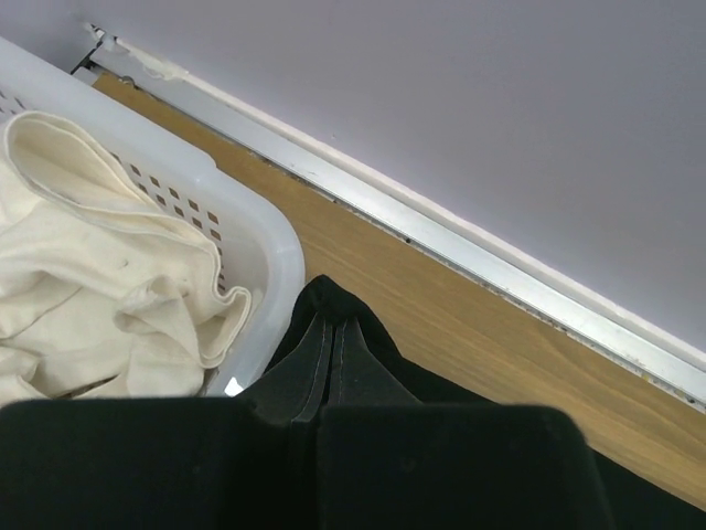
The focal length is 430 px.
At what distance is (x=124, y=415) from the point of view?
0.033 metres

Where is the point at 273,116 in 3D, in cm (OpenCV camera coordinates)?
(-6.0, -11.2, 31.3)

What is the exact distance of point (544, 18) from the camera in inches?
6.04

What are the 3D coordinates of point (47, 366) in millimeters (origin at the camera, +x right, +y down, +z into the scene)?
(-168, 52, 233)

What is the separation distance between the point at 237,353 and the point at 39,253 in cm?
13.0

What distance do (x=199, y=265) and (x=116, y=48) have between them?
0.232m

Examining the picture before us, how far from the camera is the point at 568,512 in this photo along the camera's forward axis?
0.028 m

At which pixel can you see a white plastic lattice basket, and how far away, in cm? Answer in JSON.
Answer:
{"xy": [237, 210], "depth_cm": 17.7}

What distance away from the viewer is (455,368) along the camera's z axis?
0.271 m

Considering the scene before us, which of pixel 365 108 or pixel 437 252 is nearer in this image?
pixel 365 108

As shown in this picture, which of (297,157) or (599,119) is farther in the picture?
(297,157)

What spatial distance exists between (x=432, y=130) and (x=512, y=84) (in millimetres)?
60

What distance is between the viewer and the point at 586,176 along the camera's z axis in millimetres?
211

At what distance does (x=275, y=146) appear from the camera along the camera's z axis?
316 millimetres

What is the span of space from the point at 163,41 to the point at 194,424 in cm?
33.9

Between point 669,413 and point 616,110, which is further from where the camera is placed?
point 669,413

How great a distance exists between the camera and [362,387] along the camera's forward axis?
0.085 meters

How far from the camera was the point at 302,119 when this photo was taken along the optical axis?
299mm
